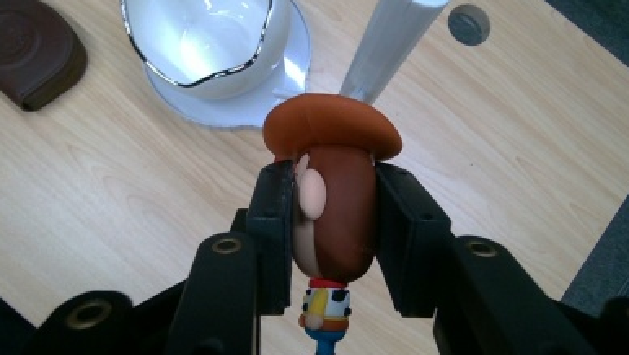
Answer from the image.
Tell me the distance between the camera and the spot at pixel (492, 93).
390 millimetres.
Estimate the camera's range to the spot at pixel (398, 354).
Somewhere near 344 millimetres.
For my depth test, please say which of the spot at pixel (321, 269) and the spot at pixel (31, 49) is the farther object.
The spot at pixel (31, 49) is deeper.
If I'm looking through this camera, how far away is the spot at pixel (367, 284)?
The camera is 349 millimetres from the spot at pixel (367, 284).
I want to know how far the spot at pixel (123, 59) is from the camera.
About 349 millimetres from the camera.
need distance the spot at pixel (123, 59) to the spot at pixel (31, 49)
About 75 millimetres.
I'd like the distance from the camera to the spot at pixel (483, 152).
About 380 millimetres.
